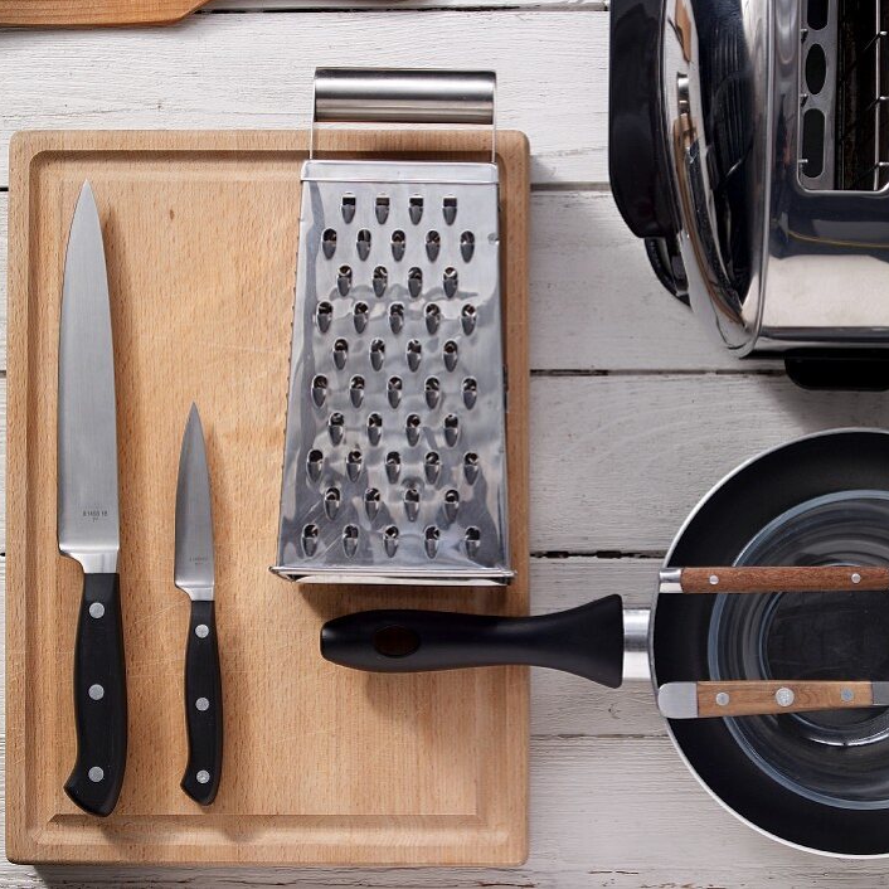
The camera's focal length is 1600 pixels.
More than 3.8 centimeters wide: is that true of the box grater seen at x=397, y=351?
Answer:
yes
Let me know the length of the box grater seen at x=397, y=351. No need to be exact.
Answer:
about 23 centimeters
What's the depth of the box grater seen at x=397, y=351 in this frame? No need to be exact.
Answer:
about 71 centimeters
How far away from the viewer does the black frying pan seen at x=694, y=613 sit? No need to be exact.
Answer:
about 76 centimeters
